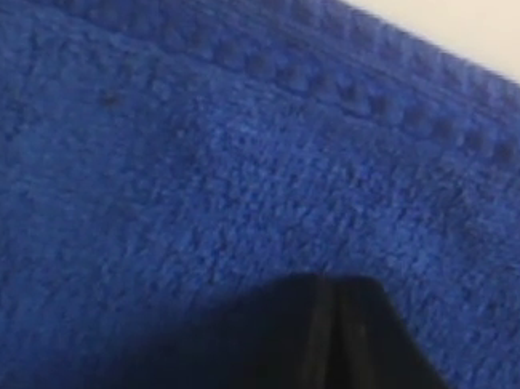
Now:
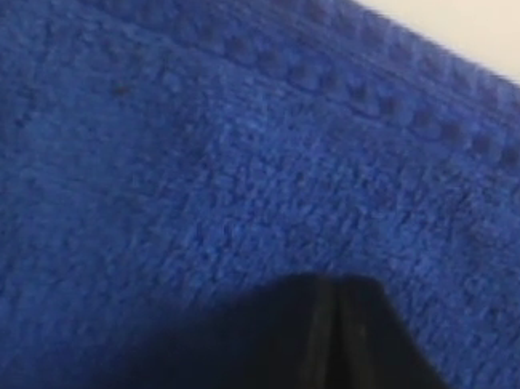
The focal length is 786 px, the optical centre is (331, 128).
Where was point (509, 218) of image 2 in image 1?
[504, 216]
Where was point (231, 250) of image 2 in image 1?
[227, 253]
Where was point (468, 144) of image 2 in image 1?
[460, 141]
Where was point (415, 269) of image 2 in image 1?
[412, 267]
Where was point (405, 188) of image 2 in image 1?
[399, 186]
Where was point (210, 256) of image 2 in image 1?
[206, 260]
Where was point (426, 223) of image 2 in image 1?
[421, 219]
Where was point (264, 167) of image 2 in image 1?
[257, 170]
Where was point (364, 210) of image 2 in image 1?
[359, 209]
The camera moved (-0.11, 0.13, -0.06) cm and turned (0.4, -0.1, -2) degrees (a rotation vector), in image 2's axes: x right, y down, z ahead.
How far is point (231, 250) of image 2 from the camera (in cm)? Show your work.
Same point in image 1: (227, 253)
Lens distortion: small
With the camera's turn undone = (227, 253) rotated by (-0.4, 0.1, 2) degrees = (224, 255)
Shift in x = 224 - 231 = -7 px, too small to triangulate
Depth ≈ 11.9 cm
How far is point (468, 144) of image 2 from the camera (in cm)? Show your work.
Same point in image 1: (460, 141)
Lens distortion: small
With the camera's turn undone = (460, 141) rotated by (-0.4, 0.1, 2) degrees = (461, 151)
Shift in x = 461 - 468 = -7 px, too small to triangulate
Depth ≈ 12.0 cm
